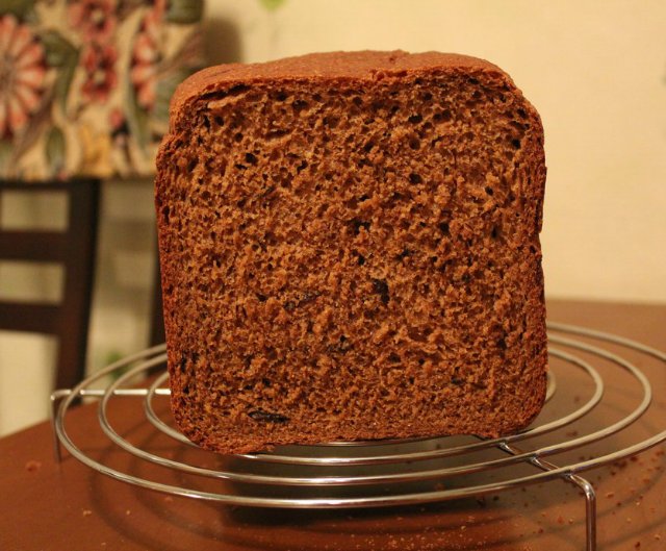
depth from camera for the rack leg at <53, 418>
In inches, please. About 15.6 inches
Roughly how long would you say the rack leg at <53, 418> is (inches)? About 1.1 inches
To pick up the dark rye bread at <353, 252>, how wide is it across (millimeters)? About 140 millimeters
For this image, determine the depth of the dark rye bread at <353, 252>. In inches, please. About 14.2 inches
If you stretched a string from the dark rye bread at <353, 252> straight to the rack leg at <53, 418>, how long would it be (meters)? About 0.130 meters
